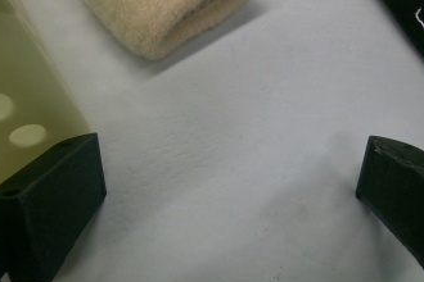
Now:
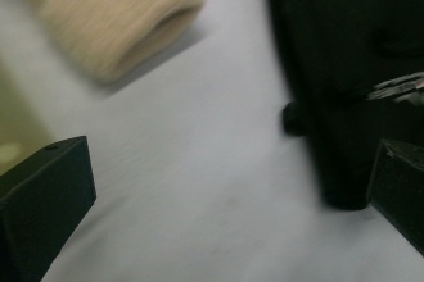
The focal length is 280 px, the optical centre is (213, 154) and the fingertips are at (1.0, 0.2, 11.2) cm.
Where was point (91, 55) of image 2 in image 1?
[134, 28]
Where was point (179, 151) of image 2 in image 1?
[234, 144]
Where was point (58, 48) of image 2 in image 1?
[98, 20]
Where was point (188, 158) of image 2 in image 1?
[245, 153]
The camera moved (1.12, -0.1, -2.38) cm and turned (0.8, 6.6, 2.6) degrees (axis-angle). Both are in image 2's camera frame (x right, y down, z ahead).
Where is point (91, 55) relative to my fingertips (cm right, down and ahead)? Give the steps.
Match in image 1: (134, 28)
Lens distortion: small
Without the rotation = (134, 28) rotated by (-0.8, -6.6, -2.6) degrees = (93, 32)
Shift in y = 32 - 55 = -23 px
Pixels from centre = 32 - 154 = -122 px
Depth = (focal length × move down - pixels from centre × move ahead) / shift = (280 × (-0.1) - (-122) × (-2.38)) / (-23) = (-28 - 290.36) / (-23) = -318.36 / (-23) = 13.8 cm
Right of the camera = (x - centre x) × depth / focal length = (91 - 213) × 13.8 / 280 = -6.0 cm
Down from the camera = (y - centre y) × depth / focal length = (55 - 154) × 13.8 / 280 = -4.9 cm
From the fingertips = (right, down, depth) - fingertips = (-6.0, -4.9, 13.8) - (1.0, 0.2, 11.2) = (-7.0, -5.1, 2.6) cm
Between the fingers? no
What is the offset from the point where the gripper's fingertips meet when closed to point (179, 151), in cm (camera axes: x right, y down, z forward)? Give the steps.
Match in image 1: (234, 144)
Lens distortion: small
Without the rotation = (234, 144) rotated by (-0.8, -6.6, -2.6) degrees = (201, 148)
Shift in x = 201 - 179 = 22 px
Pixels from centre = 201 - 213 = -12 px
Depth = (focal length × move right - pixels from centre × move ahead) / shift = (280 × 1.12 - (-12) × (-2.38)) / 22 = (313.6 - 28.56) / 22 = 285.04 / 22 = 13.0 cm
Right of the camera = (x - centre x) × depth / focal length = (179 - 213) × 13.0 / 280 = -1.6 cm
Down from the camera = (y - centre y) × depth / focal length = (151 - 154) × 13.0 / 280 = -0.1 cm
From the fingertips = (right, down, depth) - fingertips = (-1.6, -0.1, 13.0) - (1.0, 0.2, 11.2) = (-2.6, -0.3, 1.8) cm
Between the fingers? no
